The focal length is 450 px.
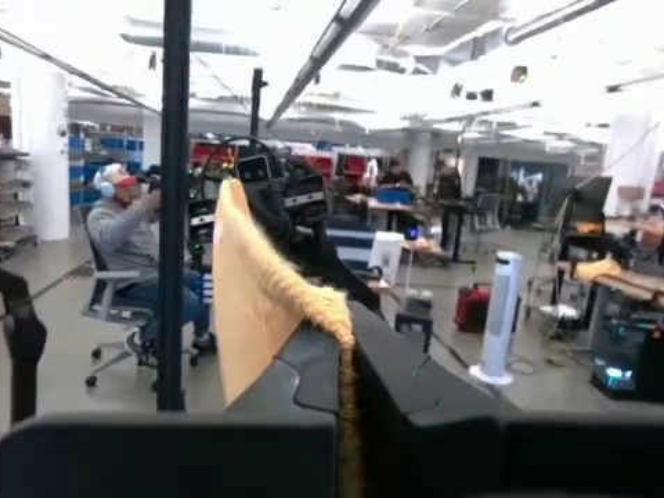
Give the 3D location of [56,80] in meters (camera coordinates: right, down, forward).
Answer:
(-3.093, -1.889, 4.724)

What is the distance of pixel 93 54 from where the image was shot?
15.128 ft

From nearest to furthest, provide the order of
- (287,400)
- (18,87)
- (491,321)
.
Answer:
(287,400) < (491,321) < (18,87)

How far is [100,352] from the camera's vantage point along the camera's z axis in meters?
2.823

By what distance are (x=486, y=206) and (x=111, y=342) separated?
14.100ft

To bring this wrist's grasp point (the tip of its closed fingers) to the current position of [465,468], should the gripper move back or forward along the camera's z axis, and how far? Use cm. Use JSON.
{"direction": "back", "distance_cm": 6.6}

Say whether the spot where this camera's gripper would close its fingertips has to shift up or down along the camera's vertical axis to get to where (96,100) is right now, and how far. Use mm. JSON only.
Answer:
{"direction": "up", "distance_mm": 1697}

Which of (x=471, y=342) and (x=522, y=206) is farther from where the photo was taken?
(x=522, y=206)

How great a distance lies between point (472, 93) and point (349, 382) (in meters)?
5.678

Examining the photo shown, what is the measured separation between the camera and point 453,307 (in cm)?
470.6

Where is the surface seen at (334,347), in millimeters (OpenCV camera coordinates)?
(0, 17, 79)

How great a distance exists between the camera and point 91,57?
15.155ft

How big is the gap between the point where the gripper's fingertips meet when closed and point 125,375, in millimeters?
2939

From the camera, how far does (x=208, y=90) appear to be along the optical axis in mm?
4940

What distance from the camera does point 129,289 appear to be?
266.6 centimetres

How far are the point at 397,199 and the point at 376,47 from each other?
171.1cm

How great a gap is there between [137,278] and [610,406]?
123.64 inches

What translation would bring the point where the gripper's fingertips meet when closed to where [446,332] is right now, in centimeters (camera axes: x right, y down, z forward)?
(98.2, 71.2, 394.4)

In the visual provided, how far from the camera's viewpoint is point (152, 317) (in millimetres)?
2653

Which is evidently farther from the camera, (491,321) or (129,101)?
(129,101)

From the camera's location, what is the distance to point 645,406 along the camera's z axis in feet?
10.341

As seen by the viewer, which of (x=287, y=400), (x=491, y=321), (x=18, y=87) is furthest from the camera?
(x=18, y=87)

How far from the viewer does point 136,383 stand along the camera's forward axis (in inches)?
100.65

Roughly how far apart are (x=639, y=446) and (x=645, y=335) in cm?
369.8

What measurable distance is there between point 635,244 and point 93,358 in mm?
4020

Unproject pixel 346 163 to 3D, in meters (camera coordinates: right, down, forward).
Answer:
(0.153, -0.999, 5.347)

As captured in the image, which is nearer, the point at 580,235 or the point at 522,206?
the point at 580,235
